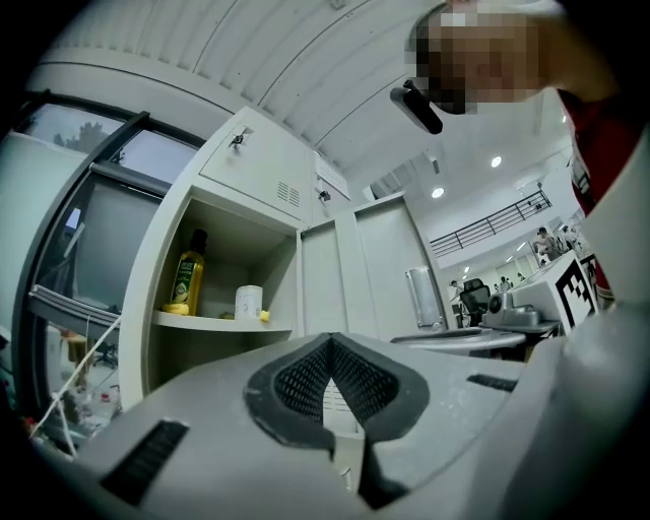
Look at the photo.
Prompt: More than 800 mm between the camera and the white can at (249, 303)?
Response: no

Prompt: Give the range difference of the point at (347, 181) relative to the point at (210, 165). Roughly is fine.
Response: 1527 mm

Prompt: How far is the point at (444, 318) from me, looking through this camera? Roughly is fine.
Response: 179 mm

Prompt: What depth does the camera see the point at (277, 368) at? Roughly is fine.
Response: 62 mm

